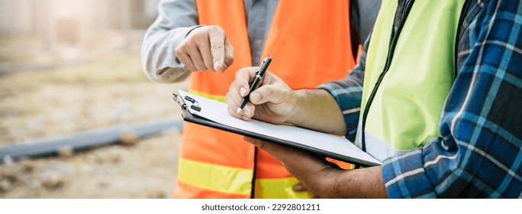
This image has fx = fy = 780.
[INFO] the black pen at pixel <256, 81>_width (inches): 0.4
[INFO] the clipboard at pixel <270, 131> distance from the black pen at pixel <256, 81> (inches): 3.5
[INFO] the clipboard at pixel <270, 131> longest visible dimension (inches): 11.8
